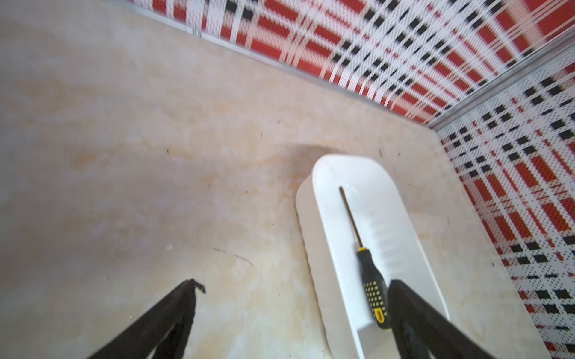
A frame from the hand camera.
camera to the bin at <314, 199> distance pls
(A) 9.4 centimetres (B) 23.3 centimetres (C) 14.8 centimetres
(B) 23.3 centimetres

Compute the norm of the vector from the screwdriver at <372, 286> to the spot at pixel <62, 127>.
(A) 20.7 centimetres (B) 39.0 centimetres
(B) 39.0 centimetres

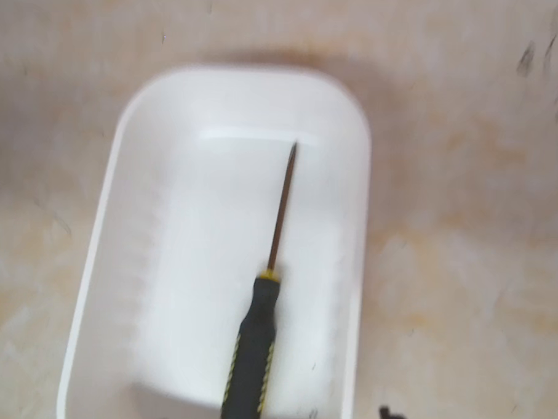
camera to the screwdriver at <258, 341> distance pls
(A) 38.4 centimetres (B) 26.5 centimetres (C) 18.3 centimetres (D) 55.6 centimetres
(B) 26.5 centimetres

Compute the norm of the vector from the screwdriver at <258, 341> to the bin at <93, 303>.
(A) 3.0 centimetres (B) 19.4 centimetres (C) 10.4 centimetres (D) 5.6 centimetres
(C) 10.4 centimetres

